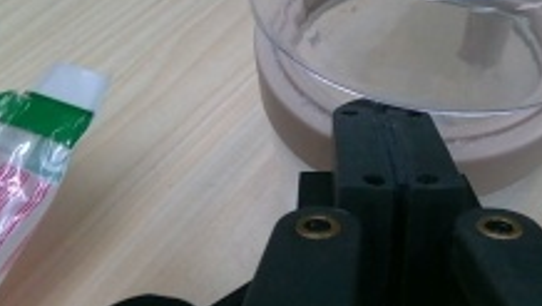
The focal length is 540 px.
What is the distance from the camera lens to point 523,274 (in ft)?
0.20

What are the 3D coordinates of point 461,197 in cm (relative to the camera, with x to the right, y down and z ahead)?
(2.9, 0.7, 7.9)

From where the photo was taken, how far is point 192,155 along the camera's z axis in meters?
0.23

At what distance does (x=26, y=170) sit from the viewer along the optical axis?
15.7cm

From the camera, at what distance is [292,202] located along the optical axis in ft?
0.68

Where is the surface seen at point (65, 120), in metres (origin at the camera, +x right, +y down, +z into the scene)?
(-0.057, -0.009, 0.160)

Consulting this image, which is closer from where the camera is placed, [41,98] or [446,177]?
[446,177]

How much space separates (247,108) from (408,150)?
0.507 ft

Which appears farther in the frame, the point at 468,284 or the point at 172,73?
the point at 172,73

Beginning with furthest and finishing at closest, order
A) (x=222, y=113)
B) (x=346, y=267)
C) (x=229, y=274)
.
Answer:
(x=222, y=113)
(x=229, y=274)
(x=346, y=267)

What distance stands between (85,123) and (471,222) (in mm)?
116

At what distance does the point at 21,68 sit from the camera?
10.66 inches

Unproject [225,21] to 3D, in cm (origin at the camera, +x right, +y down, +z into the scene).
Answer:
(-2.2, -6.6, 27.4)

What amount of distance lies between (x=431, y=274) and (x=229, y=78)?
0.602ft

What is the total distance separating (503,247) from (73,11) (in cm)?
27.3

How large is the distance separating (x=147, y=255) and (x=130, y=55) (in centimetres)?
10.7

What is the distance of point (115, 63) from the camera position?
266 mm

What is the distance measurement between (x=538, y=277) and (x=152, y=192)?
0.18m

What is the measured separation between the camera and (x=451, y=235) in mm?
79

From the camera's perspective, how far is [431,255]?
3.17 inches

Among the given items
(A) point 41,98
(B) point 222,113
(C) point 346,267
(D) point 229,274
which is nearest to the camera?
(C) point 346,267

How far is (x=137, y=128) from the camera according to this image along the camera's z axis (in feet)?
0.79

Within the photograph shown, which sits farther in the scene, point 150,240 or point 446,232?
point 150,240
